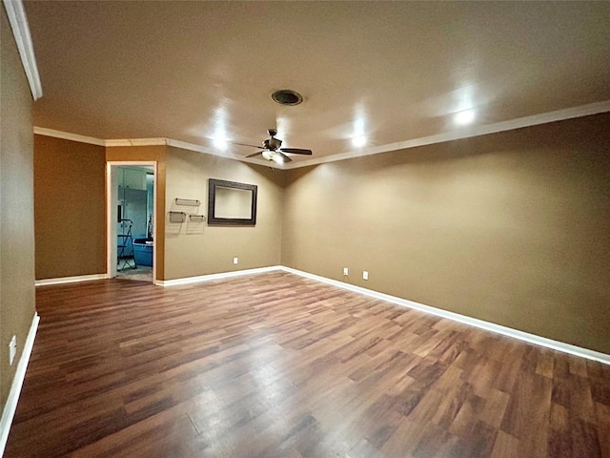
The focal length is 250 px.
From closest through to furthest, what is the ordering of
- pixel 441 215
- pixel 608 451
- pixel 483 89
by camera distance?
pixel 608 451 → pixel 483 89 → pixel 441 215

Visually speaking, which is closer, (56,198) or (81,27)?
(81,27)

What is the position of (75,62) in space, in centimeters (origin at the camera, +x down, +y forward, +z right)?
(-142, 216, -195)

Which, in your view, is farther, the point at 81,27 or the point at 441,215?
the point at 441,215

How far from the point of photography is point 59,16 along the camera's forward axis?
1.64 metres

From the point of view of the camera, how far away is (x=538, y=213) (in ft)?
9.53

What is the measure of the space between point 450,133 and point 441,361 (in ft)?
9.64

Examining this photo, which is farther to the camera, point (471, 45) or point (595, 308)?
point (595, 308)

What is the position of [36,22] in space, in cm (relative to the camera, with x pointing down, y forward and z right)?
(-138, 170, -180)

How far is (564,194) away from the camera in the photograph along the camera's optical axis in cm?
276

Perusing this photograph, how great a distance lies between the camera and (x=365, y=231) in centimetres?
460

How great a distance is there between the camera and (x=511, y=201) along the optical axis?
3092 millimetres

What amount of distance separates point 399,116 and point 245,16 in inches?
83.2

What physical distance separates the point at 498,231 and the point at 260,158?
4.48m

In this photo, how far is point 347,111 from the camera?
2.95 metres

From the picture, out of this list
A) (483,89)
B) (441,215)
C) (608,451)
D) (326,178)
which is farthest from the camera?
(326,178)

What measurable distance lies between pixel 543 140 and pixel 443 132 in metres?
1.08

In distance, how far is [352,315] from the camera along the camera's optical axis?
3506 millimetres

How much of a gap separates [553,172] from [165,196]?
18.0 feet

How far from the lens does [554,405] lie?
1896 millimetres

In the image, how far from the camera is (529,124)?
2963 millimetres

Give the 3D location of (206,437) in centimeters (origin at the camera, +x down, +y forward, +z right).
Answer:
(122, 148, -58)

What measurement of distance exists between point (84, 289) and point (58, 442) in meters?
3.46
